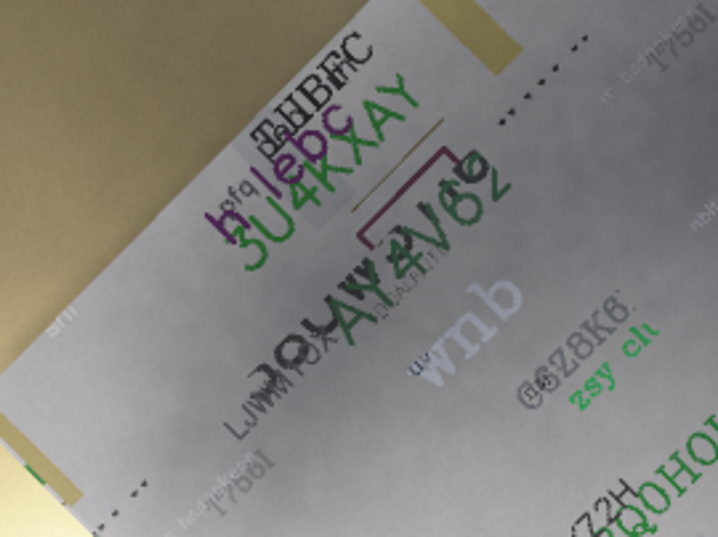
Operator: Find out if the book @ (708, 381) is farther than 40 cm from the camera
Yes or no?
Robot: No
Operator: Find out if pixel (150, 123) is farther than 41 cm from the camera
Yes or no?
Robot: No
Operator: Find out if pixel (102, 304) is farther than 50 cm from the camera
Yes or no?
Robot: No
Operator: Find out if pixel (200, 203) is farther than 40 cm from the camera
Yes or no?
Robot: No
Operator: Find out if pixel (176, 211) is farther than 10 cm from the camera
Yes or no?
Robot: Yes
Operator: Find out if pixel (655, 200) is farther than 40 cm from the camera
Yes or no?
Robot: No
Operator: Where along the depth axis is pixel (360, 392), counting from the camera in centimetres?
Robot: 20.0 cm
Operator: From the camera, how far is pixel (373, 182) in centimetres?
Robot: 20.0 cm
